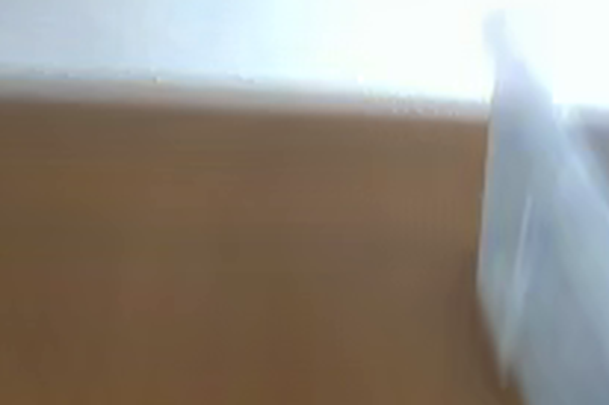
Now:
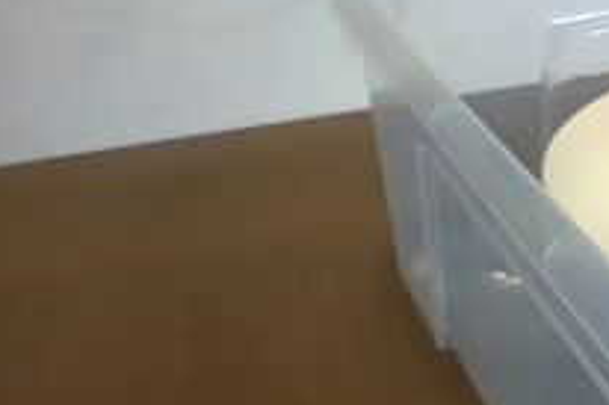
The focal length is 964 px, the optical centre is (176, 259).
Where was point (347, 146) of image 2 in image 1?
[447, 138]
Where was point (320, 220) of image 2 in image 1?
[410, 210]
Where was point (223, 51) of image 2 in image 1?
[346, 20]
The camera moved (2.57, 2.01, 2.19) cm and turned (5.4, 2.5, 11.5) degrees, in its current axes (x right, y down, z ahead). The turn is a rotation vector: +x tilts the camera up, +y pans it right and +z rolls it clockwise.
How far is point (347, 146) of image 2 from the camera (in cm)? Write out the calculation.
Same point in image 1: (447, 138)
Lens distortion: small
Corrected for the turn = (447, 138) rotated by (-5.4, -2.5, -11.5) degrees = (380, 183)
Parallax in y = 183 - 146 = 37 px
Pixels from centre = 183 - 259 = -76 px
Depth = (focal length * move down - pixels from centre * move ahead) / parallax = (964 * 2.01 - (-76) * 2.19) / 37 = (1937.64 - (-166.44)) / 37 = 2104.08 / 37 = 56.9 cm
